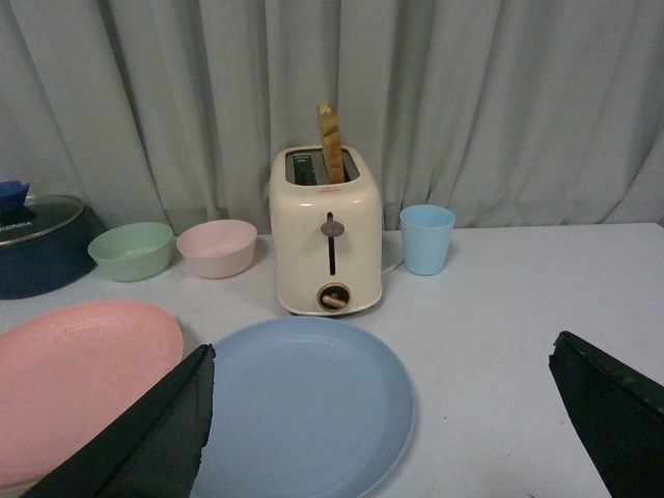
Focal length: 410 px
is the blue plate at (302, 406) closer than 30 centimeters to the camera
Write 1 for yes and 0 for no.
0
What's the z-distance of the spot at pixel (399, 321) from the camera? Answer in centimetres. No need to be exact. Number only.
51
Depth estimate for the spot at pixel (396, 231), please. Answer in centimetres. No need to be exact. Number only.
71
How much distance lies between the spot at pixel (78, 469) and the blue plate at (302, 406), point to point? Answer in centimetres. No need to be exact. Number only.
35
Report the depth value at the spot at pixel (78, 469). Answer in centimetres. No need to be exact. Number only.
6
